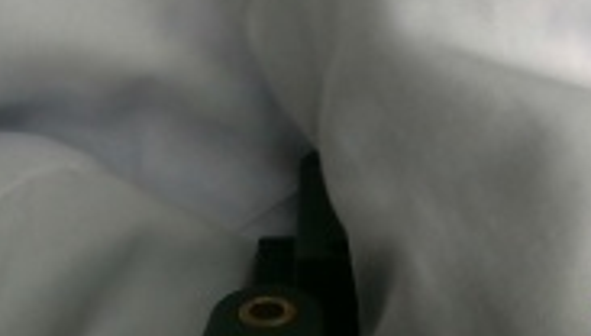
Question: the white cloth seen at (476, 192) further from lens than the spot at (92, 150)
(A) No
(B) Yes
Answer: (A)

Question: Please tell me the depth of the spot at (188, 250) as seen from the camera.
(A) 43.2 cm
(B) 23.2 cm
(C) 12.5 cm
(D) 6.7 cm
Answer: (C)

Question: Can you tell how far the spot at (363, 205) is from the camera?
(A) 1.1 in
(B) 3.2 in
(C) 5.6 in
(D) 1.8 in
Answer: (B)

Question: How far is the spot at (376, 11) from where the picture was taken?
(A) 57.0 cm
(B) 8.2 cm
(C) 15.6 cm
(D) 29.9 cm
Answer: (B)

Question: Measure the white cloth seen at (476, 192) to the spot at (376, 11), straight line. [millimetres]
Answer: 25 mm.

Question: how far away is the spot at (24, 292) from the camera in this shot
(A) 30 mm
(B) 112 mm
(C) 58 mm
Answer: (B)

